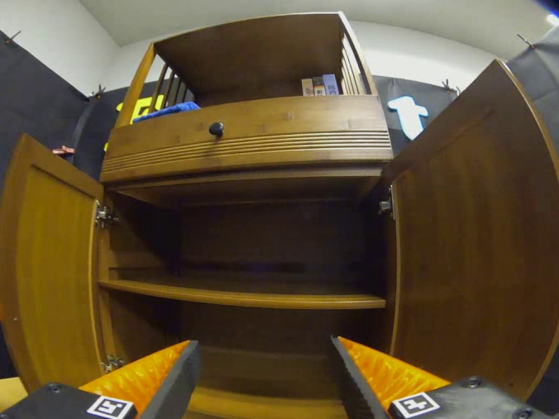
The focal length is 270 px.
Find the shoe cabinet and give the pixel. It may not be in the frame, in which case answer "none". x=247, y=144
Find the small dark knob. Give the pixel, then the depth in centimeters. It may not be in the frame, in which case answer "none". x=216, y=129, 42.7 cm
